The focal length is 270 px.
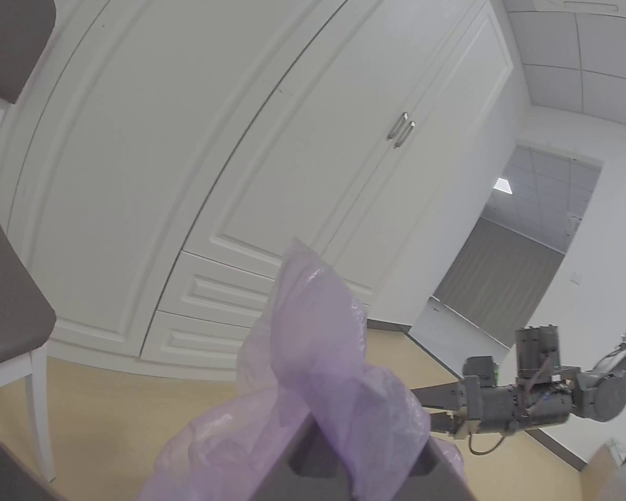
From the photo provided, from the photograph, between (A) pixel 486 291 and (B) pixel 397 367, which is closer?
(B) pixel 397 367

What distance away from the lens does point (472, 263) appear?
557.5 centimetres

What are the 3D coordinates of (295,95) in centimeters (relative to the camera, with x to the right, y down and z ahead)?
(-5.1, -36.8, 58.9)

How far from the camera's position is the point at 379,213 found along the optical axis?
904 millimetres

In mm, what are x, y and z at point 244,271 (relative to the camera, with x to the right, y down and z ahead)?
(-190, 58, 745)

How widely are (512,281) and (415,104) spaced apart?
5845 mm

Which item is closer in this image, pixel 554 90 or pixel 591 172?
pixel 554 90

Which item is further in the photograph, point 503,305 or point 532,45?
point 503,305

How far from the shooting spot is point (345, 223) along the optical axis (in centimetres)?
85.1

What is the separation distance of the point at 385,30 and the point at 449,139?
1.652 ft

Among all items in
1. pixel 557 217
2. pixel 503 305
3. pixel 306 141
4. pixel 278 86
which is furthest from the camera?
pixel 503 305

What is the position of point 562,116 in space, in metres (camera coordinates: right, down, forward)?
(2.468, -1.359, 1.782)

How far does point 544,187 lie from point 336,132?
14.690 feet

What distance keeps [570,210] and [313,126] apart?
4.926 m

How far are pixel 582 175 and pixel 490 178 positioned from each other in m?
1.735

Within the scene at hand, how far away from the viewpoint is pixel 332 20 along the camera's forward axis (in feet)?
1.717

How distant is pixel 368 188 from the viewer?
0.831 meters

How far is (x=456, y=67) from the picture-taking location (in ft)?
2.459

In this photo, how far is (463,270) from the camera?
5.647 metres

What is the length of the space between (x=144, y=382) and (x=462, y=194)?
2.474 metres

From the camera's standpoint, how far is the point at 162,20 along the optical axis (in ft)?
1.269

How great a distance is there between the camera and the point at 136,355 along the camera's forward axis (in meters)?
0.687

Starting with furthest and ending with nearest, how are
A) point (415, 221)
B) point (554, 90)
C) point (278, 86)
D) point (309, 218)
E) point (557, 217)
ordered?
point (557, 217) → point (554, 90) → point (415, 221) → point (309, 218) → point (278, 86)
